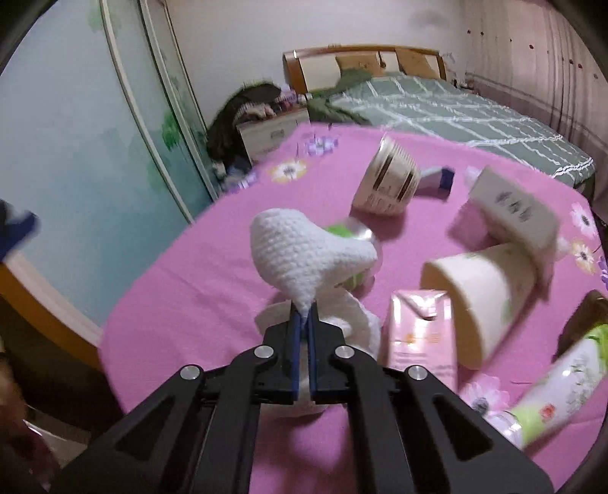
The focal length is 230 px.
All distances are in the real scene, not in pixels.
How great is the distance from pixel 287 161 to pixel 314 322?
0.351 metres

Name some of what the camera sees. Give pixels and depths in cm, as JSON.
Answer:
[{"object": "table", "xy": [189, 304], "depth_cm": 22.2}, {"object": "tissue", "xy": [304, 254], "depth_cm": 11.3}]

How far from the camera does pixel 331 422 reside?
0.415 feet

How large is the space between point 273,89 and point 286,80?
320 mm

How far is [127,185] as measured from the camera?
53.8 cm

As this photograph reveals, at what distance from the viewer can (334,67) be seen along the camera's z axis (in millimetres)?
1704

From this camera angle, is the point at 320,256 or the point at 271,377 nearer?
the point at 271,377

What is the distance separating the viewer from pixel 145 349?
0.620 feet

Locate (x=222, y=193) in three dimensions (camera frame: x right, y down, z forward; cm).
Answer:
(-67.6, -46.9, 187.1)

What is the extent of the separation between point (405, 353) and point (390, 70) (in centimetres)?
267.6

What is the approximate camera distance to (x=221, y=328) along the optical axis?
0.196 metres

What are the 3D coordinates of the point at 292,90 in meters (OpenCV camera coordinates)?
(-0.085, -1.454, 1.789)

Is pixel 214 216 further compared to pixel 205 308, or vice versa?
pixel 214 216

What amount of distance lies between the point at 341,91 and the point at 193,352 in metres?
1.965

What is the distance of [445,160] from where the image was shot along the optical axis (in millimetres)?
299

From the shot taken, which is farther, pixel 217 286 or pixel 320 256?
pixel 217 286

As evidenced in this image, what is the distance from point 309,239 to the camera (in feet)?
0.383

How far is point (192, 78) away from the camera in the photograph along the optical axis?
5.044 feet
